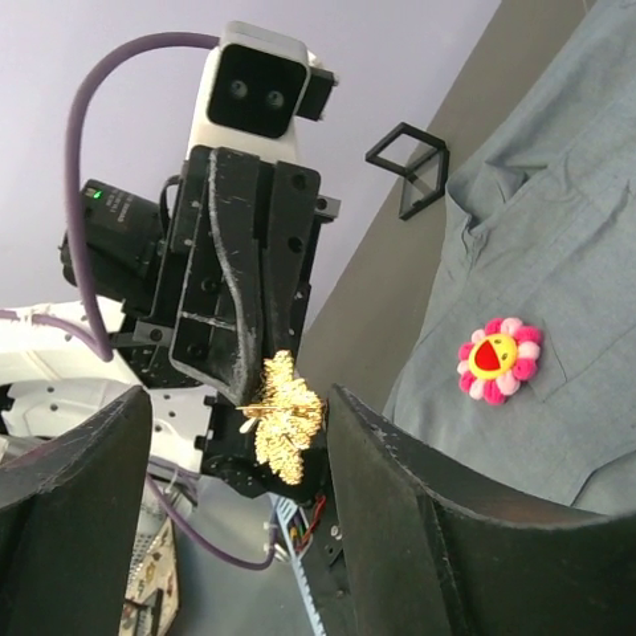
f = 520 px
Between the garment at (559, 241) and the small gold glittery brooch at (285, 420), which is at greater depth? the garment
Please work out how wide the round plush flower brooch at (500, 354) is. 0.070 m
